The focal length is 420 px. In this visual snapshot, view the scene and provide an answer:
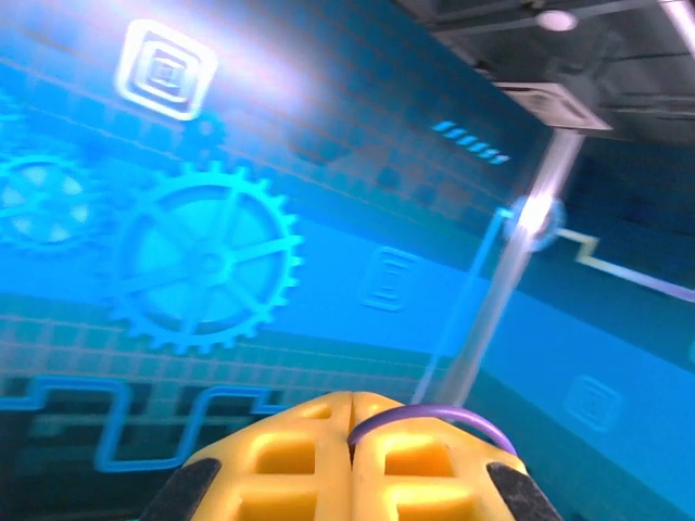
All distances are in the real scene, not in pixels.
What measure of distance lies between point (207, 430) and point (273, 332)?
193 mm

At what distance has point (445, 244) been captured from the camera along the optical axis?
2.680 feet

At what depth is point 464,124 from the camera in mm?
744

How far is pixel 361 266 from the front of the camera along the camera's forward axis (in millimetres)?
734

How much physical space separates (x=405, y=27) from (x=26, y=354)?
2.237ft

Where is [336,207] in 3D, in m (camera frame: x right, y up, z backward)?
(-0.018, 0.083, -0.673)

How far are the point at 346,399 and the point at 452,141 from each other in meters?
0.724

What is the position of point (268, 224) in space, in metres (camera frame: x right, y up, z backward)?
(-0.116, 0.053, -0.626)

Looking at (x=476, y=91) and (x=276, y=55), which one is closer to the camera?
(x=276, y=55)

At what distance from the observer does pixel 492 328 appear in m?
0.907

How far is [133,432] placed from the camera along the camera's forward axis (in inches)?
24.53

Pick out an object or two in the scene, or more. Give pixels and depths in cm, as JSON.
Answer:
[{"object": "blue backdrop wall", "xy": [434, 326], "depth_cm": 87.6}]

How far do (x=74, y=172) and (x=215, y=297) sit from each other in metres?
0.242

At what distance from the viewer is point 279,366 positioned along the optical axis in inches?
28.26

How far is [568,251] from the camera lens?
0.814 metres

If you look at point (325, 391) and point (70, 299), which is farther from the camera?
point (325, 391)

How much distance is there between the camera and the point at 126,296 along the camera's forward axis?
558 mm

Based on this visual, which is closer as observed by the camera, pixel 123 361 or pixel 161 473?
pixel 123 361
